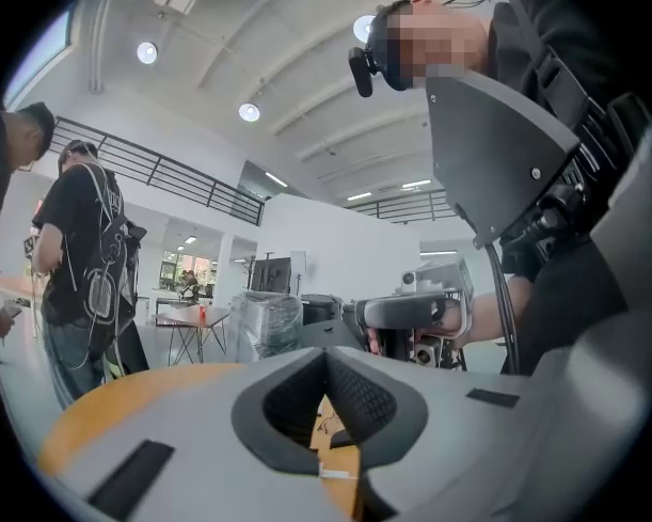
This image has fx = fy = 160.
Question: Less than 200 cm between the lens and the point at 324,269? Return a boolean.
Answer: False

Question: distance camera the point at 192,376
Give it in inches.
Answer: 20.5 in.

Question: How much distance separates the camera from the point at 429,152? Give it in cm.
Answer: 459.6 cm.

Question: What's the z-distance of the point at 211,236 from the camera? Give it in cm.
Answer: 427.8 cm.

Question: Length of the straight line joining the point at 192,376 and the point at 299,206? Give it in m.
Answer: 3.945 m.

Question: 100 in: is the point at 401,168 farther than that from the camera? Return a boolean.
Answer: True

